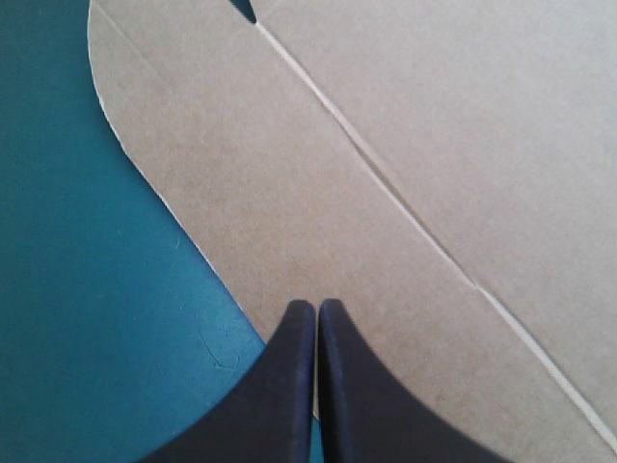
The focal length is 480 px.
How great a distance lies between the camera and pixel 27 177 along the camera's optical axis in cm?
26.0

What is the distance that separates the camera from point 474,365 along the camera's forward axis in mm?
211

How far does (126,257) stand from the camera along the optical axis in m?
0.249

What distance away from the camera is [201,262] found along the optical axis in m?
0.246

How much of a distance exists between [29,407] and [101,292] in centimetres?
6.2

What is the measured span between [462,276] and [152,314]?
5.99 inches

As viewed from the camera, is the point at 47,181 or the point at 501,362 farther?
the point at 47,181

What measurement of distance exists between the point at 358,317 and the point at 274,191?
7.3cm

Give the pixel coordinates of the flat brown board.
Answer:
(404, 173)

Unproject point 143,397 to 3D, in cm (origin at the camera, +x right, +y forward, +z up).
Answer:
(-8.0, 23.3, -9.2)

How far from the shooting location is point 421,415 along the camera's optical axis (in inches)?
2.80

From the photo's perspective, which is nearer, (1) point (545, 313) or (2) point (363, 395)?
(2) point (363, 395)

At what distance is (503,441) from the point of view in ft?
0.677

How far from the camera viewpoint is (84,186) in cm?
25.8

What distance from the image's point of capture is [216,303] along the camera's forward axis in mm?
241

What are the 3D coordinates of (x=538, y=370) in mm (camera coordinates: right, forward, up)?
(100, 208, -70)

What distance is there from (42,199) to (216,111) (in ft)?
0.346
